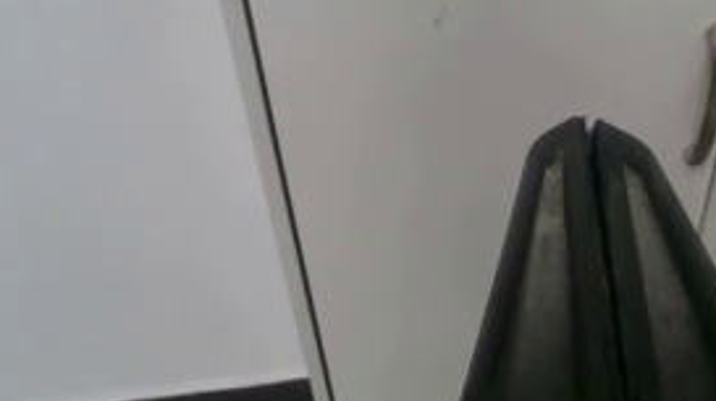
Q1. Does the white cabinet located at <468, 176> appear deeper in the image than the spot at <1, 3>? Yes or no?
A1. No

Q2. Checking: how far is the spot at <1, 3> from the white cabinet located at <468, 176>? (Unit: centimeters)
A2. 44.4 cm

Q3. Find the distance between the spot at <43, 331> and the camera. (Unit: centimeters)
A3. 99.9 cm

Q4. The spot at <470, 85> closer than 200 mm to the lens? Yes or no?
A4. No

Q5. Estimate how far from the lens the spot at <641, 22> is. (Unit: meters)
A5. 0.412 m

